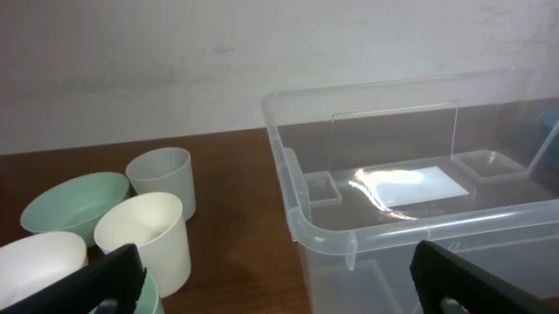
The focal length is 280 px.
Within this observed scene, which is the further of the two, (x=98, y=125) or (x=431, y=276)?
(x=98, y=125)

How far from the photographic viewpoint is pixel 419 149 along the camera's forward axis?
0.443 m

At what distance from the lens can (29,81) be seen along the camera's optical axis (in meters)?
0.531

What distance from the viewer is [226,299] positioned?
27.2 centimetres

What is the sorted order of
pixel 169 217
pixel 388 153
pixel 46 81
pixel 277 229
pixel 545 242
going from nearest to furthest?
pixel 545 242 → pixel 169 217 → pixel 277 229 → pixel 388 153 → pixel 46 81

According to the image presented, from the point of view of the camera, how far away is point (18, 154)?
587 millimetres

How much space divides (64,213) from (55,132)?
28.3cm

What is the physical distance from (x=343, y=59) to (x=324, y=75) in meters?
0.048

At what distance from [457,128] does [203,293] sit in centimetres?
42.0

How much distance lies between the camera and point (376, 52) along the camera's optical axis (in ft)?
1.876

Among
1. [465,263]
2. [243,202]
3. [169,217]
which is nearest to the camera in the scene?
[465,263]

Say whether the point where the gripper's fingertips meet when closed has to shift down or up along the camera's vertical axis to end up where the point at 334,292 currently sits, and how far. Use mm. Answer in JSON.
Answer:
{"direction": "down", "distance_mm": 62}

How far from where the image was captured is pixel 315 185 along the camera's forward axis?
41.5 centimetres

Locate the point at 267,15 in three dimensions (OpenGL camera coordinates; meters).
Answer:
(-0.024, 0.261, -0.516)

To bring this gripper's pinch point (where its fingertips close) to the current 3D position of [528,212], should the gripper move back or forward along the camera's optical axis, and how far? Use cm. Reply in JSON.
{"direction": "forward", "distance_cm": 6.2}

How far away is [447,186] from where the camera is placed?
0.393 meters

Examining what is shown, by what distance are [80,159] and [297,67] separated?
1.528 feet

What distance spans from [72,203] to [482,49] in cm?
80.6

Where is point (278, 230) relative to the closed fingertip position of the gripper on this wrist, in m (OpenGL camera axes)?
(-0.002, -0.056, -0.253)

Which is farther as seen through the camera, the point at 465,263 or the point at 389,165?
the point at 389,165

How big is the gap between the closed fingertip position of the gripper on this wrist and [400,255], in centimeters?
11.5

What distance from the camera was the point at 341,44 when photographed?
0.556m

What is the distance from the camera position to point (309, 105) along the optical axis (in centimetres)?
38.5

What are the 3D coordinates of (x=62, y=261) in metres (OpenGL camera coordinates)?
(-0.233, -0.111, -0.299)

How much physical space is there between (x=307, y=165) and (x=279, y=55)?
0.814 feet

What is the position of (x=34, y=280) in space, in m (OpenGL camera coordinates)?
(-0.261, -0.130, -0.297)

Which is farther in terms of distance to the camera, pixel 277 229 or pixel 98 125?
pixel 98 125
